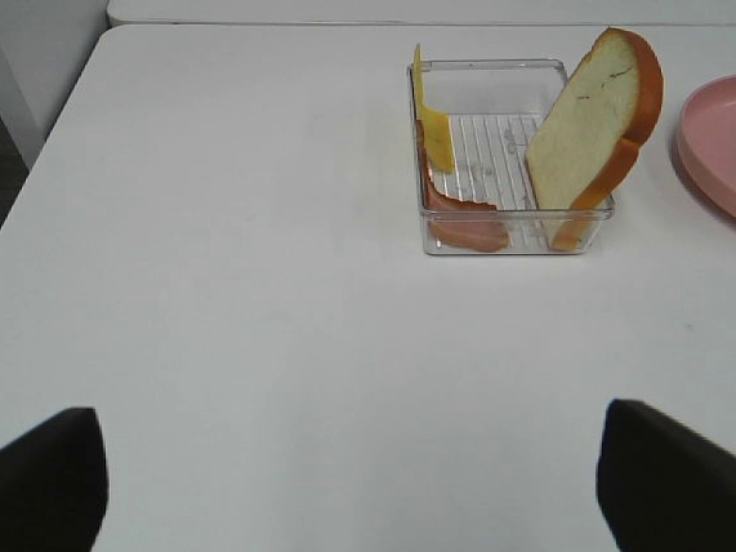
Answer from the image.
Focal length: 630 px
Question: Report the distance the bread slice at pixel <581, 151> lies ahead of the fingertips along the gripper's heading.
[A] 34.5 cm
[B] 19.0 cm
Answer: [A]

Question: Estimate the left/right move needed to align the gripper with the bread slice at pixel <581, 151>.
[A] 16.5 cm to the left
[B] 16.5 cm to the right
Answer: [B]

